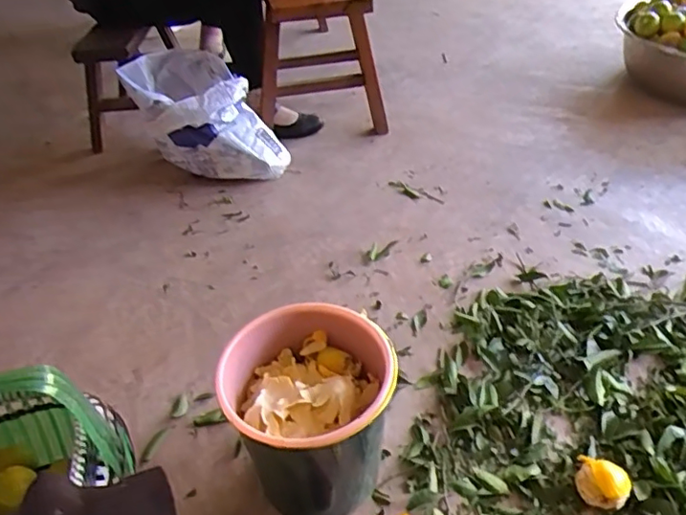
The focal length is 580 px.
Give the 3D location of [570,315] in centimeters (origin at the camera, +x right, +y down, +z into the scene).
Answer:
(41.6, 10.6, 106.9)

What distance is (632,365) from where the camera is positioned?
0.98 meters

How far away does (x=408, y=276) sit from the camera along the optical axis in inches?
47.13

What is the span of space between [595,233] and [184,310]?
0.88 metres

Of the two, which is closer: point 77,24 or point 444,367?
point 444,367

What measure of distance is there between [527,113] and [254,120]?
0.81 m

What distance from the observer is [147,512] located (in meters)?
0.40

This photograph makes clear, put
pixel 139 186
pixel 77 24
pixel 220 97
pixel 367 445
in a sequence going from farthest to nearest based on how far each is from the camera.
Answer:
pixel 77 24 > pixel 139 186 > pixel 220 97 > pixel 367 445

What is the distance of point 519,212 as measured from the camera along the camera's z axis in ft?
4.37

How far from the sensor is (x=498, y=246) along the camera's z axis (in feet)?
4.10

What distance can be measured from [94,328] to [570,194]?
42.87 inches

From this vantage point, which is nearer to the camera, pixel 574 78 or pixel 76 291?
pixel 76 291

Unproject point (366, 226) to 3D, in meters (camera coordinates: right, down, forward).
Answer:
(0.054, -0.071, 1.329)

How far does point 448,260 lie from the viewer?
4.004 feet

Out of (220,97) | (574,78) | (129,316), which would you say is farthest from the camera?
(574,78)

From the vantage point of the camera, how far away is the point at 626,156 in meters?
1.47

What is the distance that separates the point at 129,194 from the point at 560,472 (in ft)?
3.72

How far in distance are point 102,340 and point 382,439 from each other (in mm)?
557

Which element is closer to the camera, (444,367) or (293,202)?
(444,367)

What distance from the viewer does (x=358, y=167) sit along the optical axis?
4.990 ft

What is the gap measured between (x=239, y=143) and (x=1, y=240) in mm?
589

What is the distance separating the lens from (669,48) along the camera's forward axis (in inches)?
63.41

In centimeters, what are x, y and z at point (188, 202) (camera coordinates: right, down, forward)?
(-37.1, -13.2, 139.8)
